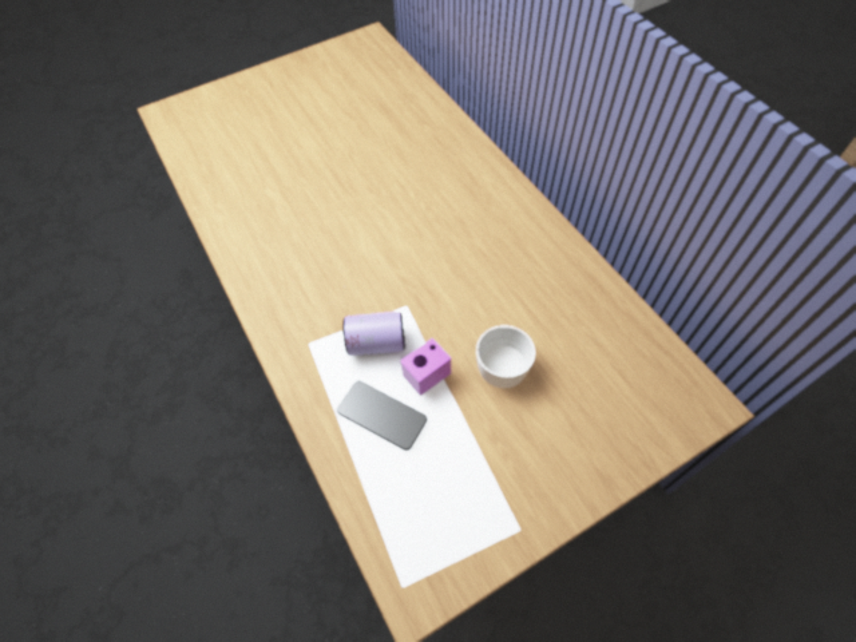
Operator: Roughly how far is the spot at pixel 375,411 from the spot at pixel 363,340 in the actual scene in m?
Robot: 0.128m
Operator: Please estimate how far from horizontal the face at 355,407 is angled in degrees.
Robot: 0°
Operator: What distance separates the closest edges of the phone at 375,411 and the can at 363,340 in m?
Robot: 0.046m
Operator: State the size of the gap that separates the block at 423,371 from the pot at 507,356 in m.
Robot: 0.046m
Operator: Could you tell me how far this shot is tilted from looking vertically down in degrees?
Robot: 31°
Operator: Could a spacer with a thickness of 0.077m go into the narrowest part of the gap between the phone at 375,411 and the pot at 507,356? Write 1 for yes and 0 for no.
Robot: 1
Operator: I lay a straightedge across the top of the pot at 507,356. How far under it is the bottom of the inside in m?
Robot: 0.060m
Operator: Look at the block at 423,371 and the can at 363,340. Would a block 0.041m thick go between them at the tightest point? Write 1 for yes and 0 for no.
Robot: 0
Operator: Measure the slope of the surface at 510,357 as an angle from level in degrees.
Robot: 1°
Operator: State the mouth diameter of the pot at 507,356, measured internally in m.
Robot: 0.098m
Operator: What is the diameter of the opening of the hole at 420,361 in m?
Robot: 0.026m
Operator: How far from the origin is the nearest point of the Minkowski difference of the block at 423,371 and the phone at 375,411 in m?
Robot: 0.026m
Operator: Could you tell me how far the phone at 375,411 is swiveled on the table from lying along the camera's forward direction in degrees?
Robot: 58°
